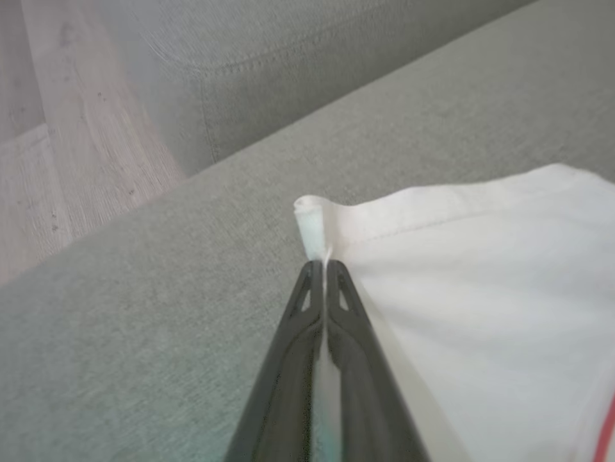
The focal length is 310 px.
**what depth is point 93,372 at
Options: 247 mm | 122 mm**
122 mm

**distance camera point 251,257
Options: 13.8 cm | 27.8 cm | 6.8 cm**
13.8 cm

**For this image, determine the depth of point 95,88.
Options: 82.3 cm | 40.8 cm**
82.3 cm

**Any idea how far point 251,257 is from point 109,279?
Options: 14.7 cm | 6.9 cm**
6.9 cm

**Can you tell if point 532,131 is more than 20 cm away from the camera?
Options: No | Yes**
No

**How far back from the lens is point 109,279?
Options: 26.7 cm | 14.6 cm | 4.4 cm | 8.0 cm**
14.6 cm

